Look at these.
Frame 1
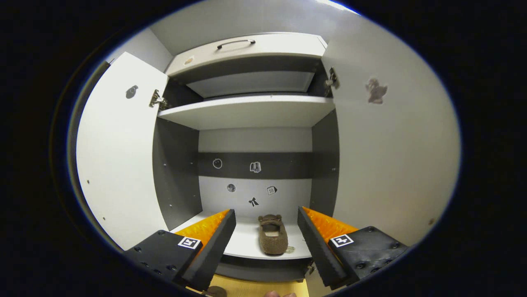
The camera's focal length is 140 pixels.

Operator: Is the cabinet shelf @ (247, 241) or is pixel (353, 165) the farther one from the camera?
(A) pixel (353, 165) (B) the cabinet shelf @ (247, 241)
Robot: (B)
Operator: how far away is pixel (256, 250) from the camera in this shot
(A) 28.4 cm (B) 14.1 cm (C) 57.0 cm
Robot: (A)
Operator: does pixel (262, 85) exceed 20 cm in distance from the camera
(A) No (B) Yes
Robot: (B)
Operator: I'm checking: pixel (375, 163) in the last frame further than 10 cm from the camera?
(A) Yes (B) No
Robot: (A)
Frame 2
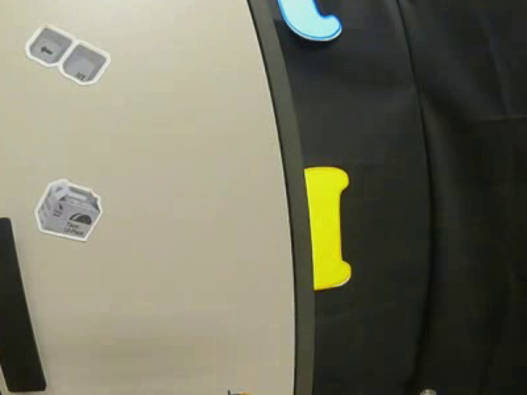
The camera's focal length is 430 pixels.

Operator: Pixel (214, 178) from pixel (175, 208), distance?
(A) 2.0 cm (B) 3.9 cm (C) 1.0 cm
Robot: (B)
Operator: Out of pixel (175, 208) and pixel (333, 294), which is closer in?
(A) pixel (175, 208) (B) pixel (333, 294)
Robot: (A)
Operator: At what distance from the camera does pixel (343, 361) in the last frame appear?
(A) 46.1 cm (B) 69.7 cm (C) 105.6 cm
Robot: (C)
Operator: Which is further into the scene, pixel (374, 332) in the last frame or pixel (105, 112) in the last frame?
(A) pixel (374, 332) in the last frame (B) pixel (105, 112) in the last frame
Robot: (A)
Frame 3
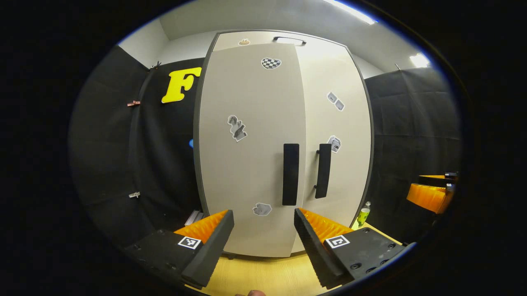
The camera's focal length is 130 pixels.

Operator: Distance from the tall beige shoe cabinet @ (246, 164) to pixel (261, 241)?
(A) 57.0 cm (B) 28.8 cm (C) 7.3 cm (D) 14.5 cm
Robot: (B)
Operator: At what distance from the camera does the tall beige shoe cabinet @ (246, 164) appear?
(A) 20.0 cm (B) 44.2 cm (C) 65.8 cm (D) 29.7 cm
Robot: (D)
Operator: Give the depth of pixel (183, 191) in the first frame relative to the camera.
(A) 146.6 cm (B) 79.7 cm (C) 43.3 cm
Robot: (C)
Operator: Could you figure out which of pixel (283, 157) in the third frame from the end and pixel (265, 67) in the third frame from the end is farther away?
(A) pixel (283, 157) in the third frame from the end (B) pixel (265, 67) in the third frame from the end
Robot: (A)
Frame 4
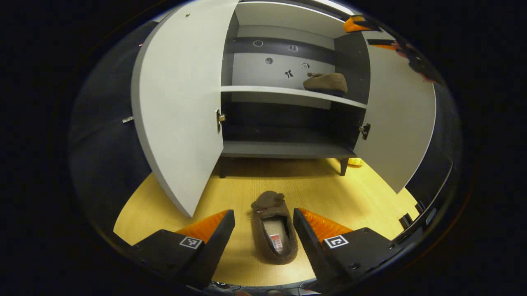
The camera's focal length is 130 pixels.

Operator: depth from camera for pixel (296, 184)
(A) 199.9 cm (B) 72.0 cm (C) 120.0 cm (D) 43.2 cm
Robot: (D)
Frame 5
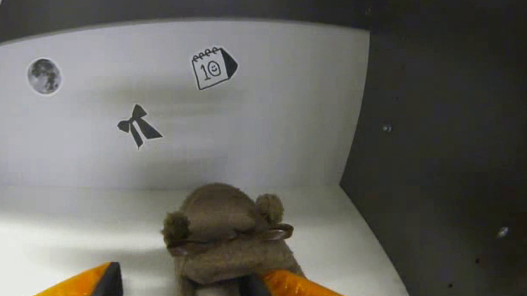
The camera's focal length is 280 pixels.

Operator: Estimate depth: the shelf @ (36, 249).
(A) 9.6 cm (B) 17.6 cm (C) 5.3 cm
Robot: (B)
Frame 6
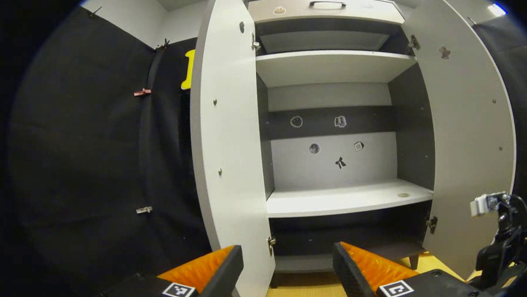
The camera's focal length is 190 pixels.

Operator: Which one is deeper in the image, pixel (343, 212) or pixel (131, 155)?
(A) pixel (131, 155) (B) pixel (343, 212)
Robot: (A)
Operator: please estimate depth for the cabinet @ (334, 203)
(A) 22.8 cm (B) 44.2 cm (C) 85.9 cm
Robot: (B)
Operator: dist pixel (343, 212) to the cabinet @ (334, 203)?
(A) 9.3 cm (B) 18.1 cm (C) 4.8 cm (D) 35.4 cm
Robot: (C)
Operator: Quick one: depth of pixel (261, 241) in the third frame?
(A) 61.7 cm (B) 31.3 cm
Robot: (B)
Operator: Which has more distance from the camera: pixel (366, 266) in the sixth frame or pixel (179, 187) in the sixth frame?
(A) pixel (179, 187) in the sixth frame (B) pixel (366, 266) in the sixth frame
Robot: (A)
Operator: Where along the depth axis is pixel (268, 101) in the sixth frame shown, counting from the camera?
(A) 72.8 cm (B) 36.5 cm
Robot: (A)
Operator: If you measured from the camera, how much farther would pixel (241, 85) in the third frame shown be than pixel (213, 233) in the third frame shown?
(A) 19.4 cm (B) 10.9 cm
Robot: (A)
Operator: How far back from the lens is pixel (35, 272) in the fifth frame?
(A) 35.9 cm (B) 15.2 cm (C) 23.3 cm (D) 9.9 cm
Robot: (B)
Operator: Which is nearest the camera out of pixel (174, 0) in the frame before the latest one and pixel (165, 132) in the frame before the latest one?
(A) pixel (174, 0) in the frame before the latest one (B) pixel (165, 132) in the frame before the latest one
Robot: (A)
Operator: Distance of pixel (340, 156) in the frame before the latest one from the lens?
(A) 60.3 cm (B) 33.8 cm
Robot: (B)
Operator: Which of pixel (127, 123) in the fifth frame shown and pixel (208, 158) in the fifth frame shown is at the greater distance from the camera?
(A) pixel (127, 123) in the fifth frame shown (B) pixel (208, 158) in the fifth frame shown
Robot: (B)
